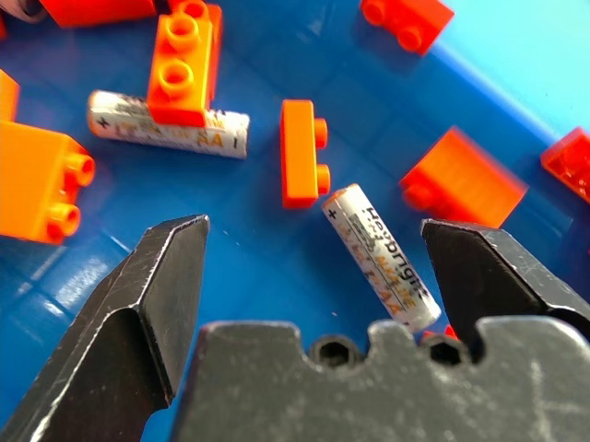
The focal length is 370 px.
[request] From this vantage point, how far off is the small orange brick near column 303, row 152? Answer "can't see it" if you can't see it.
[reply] Somewhere near 13.0 centimeters.
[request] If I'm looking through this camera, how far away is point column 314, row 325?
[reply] Maybe 13.7 centimeters.
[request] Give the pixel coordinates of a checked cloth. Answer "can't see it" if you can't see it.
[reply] can't see it
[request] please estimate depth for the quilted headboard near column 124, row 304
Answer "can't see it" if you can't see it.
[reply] can't see it
